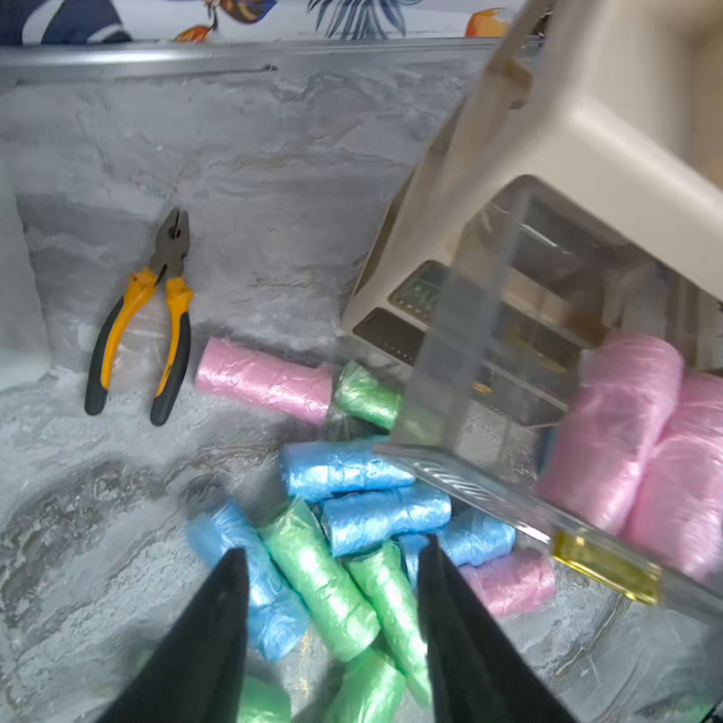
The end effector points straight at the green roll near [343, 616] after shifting 0 centimetres to the right and 20 centimetres down.
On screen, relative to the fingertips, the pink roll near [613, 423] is higher.
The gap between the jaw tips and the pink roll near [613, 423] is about 16 centimetres.
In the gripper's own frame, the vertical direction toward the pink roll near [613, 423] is down.
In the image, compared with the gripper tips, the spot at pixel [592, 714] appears lower.
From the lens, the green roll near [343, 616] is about 28 centimetres away.
